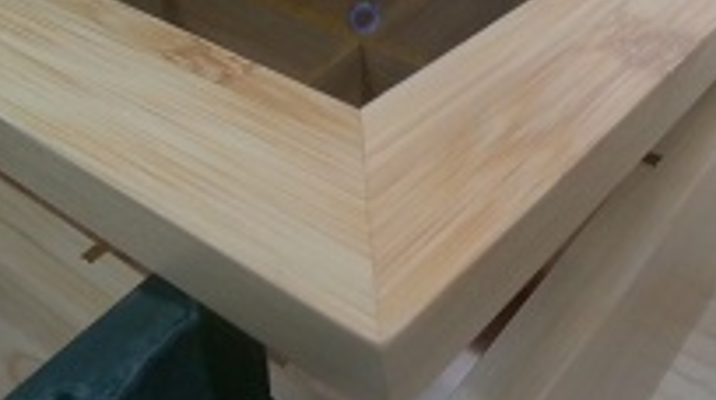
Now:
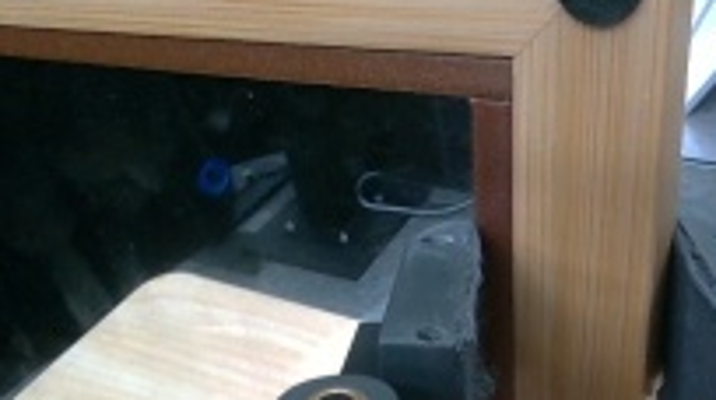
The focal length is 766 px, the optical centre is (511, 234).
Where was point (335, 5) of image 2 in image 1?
out of view
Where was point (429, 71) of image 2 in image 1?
out of view
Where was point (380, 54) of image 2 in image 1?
out of view
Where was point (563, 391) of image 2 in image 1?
out of view
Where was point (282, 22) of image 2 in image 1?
out of view
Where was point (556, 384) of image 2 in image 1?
out of view
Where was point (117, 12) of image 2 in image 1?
out of view
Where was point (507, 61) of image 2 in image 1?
out of view
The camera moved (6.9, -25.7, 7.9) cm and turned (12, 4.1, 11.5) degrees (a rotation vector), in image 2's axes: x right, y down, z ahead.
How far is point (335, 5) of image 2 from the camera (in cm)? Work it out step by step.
In image 1: out of view, so can't triangulate
Estimated depth ≈ 9.0 cm
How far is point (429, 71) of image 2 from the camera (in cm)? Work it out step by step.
In image 1: out of view, so can't triangulate
Estimated depth ≈ 8.8 cm
